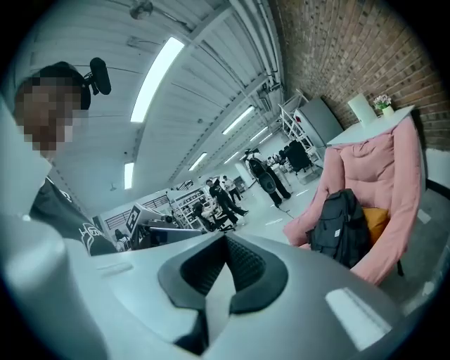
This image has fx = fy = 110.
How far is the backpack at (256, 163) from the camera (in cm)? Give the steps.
True size ≈ 41.5 cm
Edges: (252, 157), (262, 173)
Apparent size = √((262 - 252)² + (173 - 157)²) = 19 px
Depth = focal length × true size / apparent size = 110 × 41.5 / 19 = 240.3 cm
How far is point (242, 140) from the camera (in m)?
4.103
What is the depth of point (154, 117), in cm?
164.9
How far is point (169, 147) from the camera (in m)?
2.737
